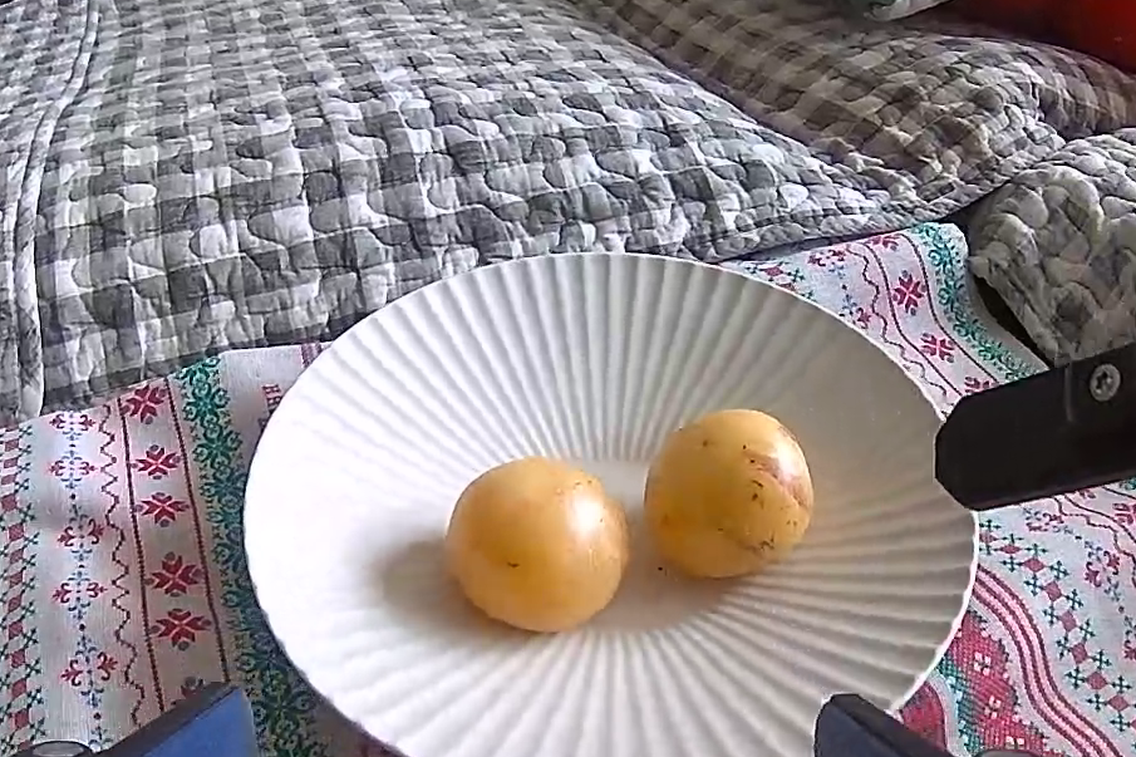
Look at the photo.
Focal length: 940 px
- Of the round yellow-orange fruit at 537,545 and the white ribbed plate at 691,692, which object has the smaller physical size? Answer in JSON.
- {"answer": "round yellow-orange fruit"}
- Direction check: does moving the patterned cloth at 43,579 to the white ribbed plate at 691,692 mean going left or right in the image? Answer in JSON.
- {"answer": "right"}
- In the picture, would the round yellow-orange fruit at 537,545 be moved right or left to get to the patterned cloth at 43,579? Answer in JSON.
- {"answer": "left"}
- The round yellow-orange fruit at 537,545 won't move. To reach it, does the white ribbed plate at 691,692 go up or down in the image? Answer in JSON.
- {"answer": "up"}
